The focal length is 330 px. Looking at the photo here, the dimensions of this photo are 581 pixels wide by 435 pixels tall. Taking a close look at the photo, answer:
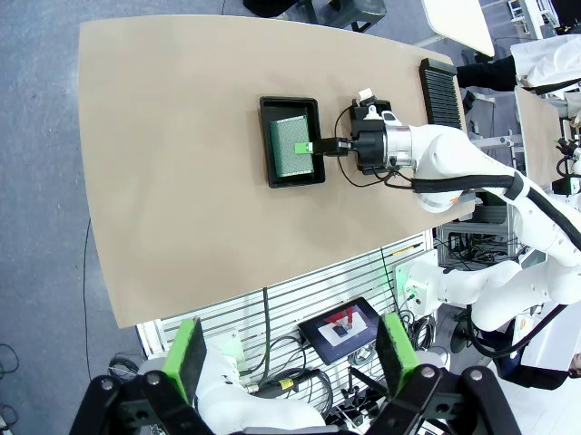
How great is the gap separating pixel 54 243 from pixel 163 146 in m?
1.02

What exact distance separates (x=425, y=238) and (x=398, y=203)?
0.916 feet

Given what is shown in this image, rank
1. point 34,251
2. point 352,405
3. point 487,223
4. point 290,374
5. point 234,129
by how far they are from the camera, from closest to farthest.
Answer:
point 234,129 → point 290,374 → point 352,405 → point 34,251 → point 487,223

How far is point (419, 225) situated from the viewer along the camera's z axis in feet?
3.33

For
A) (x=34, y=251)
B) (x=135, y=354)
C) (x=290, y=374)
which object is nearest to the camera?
(x=290, y=374)

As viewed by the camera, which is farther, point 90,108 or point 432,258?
point 432,258

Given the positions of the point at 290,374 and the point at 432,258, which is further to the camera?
the point at 432,258

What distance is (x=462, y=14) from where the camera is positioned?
3.618ft

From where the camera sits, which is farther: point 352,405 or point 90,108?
point 352,405

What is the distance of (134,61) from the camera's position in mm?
524

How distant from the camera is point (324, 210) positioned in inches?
30.90

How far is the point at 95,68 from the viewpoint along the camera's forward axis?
48.3cm

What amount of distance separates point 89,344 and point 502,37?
18.316 feet

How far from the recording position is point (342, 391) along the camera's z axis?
3.205ft

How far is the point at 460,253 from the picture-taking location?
2280 mm

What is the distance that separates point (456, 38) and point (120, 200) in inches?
52.49

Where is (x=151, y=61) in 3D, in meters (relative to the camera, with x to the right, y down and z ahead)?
(-0.258, -0.314, 0.542)

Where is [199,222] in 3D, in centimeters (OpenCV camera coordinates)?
(-16.4, -0.3, 61.3)

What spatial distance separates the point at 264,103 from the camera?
0.65m

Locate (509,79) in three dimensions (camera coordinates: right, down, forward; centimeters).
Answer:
(169.3, -109.5, 189.0)

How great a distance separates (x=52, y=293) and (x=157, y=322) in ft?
3.00

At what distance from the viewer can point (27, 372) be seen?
1.09 m

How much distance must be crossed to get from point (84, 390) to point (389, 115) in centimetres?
170.0
